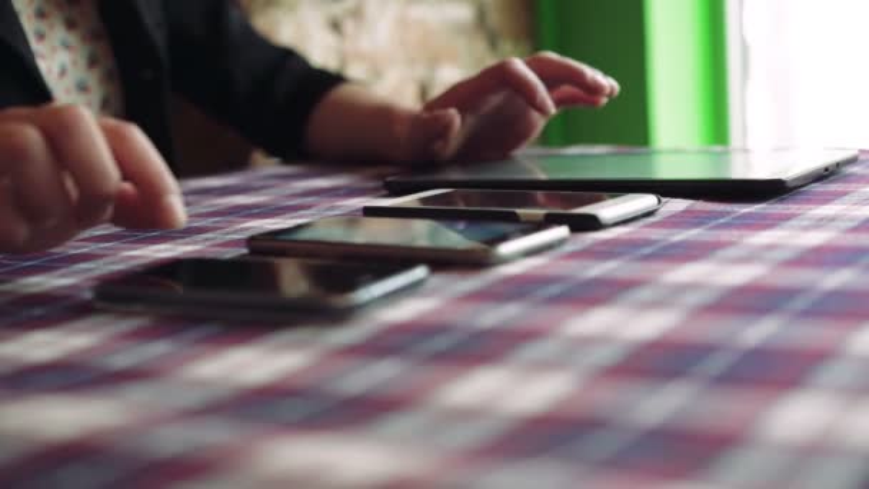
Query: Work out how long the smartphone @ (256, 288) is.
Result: 0.133 metres
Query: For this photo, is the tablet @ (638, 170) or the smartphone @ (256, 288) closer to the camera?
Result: the smartphone
